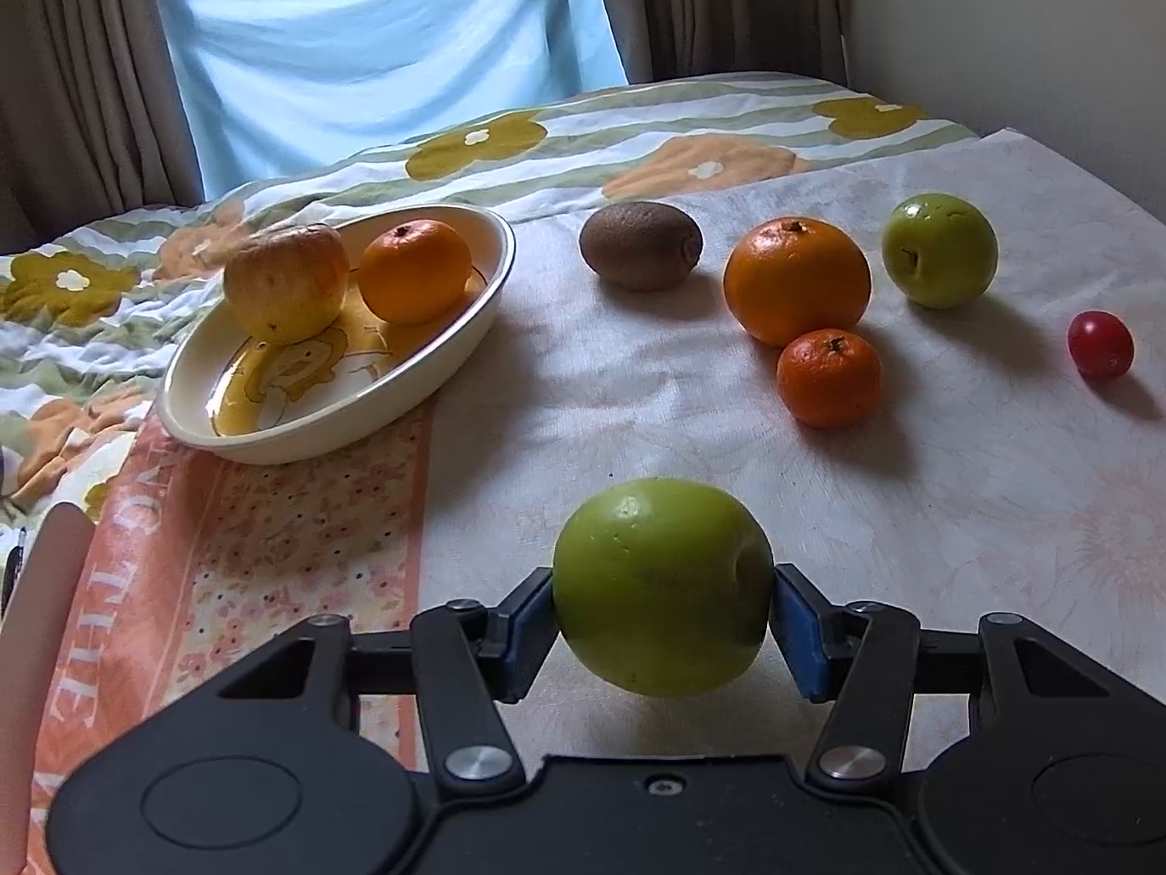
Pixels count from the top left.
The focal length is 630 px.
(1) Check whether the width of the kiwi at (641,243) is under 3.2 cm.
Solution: No.
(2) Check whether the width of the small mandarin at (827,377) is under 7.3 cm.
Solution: Yes.
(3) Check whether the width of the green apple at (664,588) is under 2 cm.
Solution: No.
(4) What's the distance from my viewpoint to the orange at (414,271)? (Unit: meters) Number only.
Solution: 0.27
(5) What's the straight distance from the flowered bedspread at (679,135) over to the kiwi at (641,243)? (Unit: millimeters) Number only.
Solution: 766
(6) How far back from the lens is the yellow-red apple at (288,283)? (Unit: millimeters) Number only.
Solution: 263
